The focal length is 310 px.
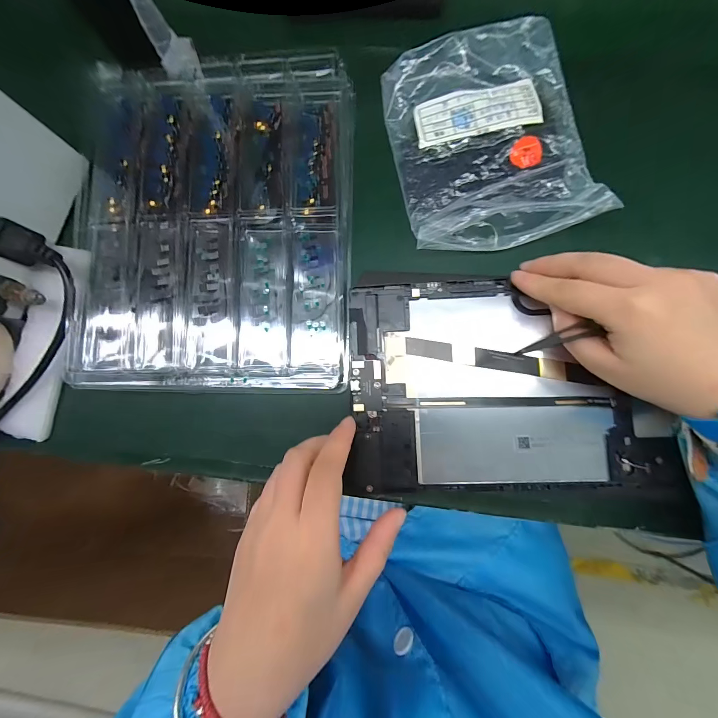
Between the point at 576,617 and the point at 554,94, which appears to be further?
the point at 576,617

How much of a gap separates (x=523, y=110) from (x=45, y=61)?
358 mm

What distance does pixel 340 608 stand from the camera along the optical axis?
0.514ft

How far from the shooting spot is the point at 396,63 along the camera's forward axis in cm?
25.1

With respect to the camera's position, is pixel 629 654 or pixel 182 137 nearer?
pixel 182 137

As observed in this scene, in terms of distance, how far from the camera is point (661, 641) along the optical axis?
2.428 ft

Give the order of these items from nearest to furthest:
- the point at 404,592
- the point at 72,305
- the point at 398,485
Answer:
the point at 398,485 < the point at 72,305 < the point at 404,592

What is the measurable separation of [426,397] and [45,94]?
357mm

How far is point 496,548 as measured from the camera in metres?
0.363

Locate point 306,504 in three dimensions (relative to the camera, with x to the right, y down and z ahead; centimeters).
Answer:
(-2.7, 7.6, 16.4)

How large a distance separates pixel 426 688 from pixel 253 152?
0.412 metres

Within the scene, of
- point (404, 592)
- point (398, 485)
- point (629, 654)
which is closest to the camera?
point (398, 485)

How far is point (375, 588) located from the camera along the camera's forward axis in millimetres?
301

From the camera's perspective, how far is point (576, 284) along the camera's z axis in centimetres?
18.7

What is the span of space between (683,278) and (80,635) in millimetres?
1331

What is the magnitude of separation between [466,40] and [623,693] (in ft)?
4.258

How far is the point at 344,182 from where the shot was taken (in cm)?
25.7

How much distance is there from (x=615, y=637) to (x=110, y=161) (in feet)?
4.405

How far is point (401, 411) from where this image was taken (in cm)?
22.2

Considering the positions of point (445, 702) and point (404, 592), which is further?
point (404, 592)

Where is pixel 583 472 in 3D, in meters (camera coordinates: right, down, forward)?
(0.152, 0.077, 0.213)

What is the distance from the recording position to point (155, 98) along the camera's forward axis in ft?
0.858

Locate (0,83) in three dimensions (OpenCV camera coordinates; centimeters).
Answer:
(-23.6, -18.1, 20.6)
